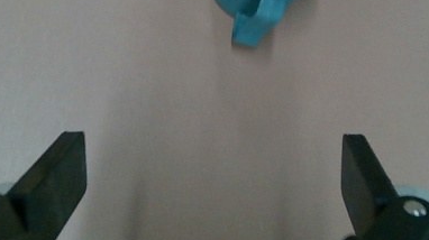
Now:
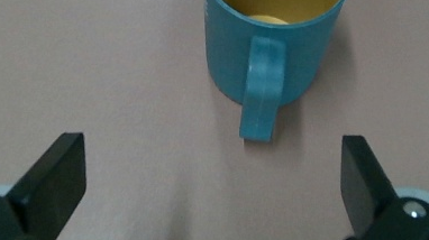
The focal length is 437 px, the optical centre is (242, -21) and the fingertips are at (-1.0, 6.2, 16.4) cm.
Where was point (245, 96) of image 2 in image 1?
[249, 16]
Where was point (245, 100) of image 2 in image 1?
[247, 18]
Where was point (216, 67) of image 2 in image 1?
out of view
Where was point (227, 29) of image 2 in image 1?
out of view
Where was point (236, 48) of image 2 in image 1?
out of view
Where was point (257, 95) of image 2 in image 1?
[262, 18]
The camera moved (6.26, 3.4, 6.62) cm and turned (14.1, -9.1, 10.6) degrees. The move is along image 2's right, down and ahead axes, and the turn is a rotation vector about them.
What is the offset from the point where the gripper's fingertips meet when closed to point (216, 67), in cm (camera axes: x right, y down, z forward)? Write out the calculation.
Match in image 1: out of view, so can't triangulate
Estimated depth ≈ 26.8 cm
Right of the camera = (x - centre x) · depth / focal length = (216 - 242) · 26.8 / 437 = -1.6 cm
Down from the camera = (y - centre y) · depth / focal length = (67 - (-21)) · 26.8 / 437 = 5.4 cm
From the fingertips = (right, down, depth) - fingertips = (-1.6, 5.4, 26.8) - (-1.0, 6.2, 16.4) = (-0.6, -0.8, 10.4) cm
Between the fingers? no
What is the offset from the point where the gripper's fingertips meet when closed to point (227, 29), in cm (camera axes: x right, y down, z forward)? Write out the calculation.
Match in image 1: out of view, so can't triangulate
Estimated depth ≈ 22.4 cm
Right of the camera = (x - centre x) · depth / focal length = (227 - 242) · 22.4 / 437 = -0.8 cm
Down from the camera = (y - centre y) · depth / focal length = (29 - (-21)) · 22.4 / 437 = 2.6 cm
From the fingertips = (right, down, depth) - fingertips = (-0.8, 2.6, 22.4) - (-1.0, 6.2, 16.4) = (0.2, -3.6, 6.0) cm
Between the fingers? no
